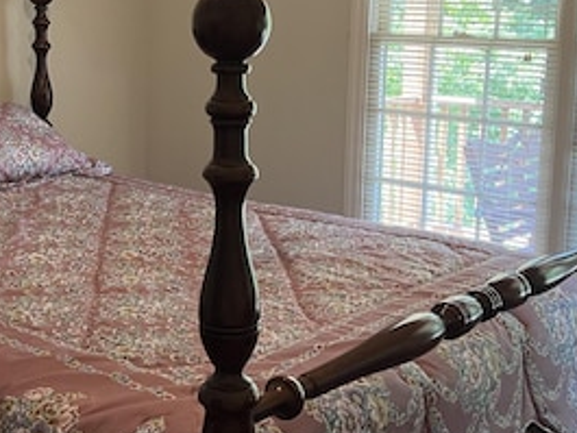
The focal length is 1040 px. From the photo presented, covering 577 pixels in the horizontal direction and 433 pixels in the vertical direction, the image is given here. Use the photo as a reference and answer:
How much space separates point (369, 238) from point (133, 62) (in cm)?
192

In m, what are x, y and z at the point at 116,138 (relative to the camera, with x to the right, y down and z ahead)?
(-0.74, -0.33, 4.37)

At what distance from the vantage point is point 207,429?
1451 millimetres

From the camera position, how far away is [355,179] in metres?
3.91

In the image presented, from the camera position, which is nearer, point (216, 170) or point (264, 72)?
point (216, 170)

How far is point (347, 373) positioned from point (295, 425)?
4.7 inches

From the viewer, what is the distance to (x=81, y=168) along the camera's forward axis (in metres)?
3.58

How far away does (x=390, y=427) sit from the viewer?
1.78m

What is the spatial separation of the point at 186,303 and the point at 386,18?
6.12 feet

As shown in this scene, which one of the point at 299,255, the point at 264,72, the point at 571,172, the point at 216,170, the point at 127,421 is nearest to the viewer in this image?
the point at 216,170

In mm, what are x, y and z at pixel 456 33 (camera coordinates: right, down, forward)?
(576, -635, 3622)

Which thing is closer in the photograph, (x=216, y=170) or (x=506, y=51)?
(x=216, y=170)

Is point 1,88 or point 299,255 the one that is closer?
point 299,255

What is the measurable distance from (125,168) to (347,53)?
1165mm

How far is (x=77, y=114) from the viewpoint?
13.7 ft

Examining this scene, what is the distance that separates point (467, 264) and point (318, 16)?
1.58 meters

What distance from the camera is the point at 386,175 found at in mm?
3858

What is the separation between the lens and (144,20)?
14.4 feet

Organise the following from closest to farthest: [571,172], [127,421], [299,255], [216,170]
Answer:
1. [216,170]
2. [127,421]
3. [299,255]
4. [571,172]

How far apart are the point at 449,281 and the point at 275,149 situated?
1.75m

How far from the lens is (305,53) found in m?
3.94

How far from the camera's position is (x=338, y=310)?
7.29 feet

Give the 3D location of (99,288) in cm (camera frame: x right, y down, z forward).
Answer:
(-43, 16, 233)
